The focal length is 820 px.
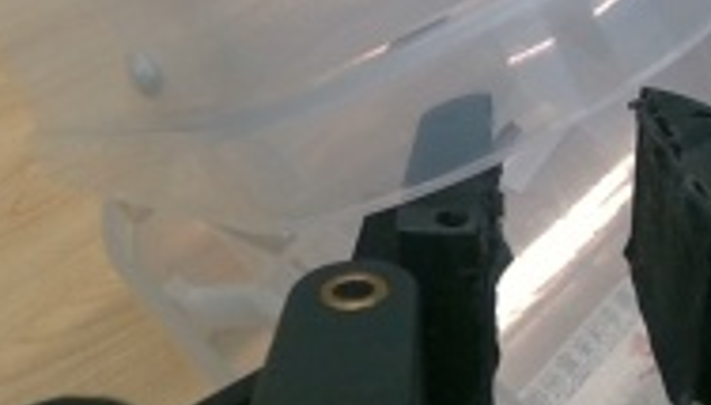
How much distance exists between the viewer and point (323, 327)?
7.2 cm

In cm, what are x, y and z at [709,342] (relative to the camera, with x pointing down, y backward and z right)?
(1.4, -7.9, 3.5)

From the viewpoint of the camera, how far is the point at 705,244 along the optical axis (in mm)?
78

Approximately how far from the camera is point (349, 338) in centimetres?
7.0

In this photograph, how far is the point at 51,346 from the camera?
31.1cm

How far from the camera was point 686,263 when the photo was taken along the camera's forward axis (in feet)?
0.275

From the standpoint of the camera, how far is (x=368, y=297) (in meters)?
0.075

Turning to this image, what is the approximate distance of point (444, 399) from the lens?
0.086 meters

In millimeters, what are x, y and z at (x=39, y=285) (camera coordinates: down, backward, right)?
(29, -324, -114)

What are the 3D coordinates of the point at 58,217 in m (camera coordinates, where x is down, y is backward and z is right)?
(0.005, -0.340, -0.113)

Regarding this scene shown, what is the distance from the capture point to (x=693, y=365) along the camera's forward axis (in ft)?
0.267

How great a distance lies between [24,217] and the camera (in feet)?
1.115
